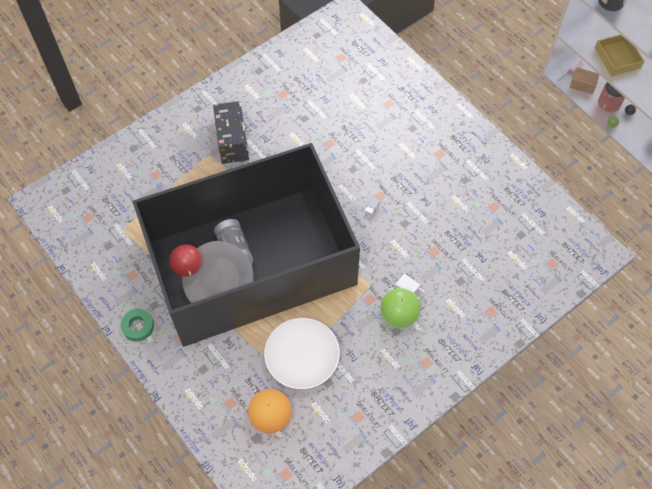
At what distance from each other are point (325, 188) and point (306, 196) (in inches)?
6.04

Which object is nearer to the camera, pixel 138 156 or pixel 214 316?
pixel 214 316

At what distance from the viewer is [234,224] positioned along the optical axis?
5.975ft

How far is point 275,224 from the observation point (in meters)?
1.879

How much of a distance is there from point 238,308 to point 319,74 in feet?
2.198

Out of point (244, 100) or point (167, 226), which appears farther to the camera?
point (244, 100)

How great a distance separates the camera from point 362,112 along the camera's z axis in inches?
79.58

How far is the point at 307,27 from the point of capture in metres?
2.139

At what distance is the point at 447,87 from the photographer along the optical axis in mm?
2054

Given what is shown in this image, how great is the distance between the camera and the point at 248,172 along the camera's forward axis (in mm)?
1769

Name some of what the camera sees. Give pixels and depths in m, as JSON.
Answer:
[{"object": "box", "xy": [231, 132], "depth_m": 1.911}, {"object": "plate", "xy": [218, 270], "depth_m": 1.781}]

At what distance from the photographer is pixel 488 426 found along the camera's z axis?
102.69 inches

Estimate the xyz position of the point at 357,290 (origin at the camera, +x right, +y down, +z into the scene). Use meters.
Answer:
(0.065, 0.096, 1.809)

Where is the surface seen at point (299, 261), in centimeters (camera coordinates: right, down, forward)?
(-5.6, 3.5, 183.8)

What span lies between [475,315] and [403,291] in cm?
17.0

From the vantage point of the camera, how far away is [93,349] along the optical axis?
2.723 m

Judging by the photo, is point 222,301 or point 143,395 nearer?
point 222,301

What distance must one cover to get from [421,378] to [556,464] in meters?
1.038
